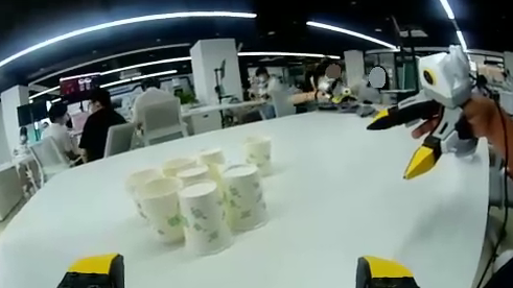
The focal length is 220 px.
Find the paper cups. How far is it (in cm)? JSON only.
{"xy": [197, 200], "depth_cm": 26.0}
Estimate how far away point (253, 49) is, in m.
4.751
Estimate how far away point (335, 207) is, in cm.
33.6
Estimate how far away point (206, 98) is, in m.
4.695
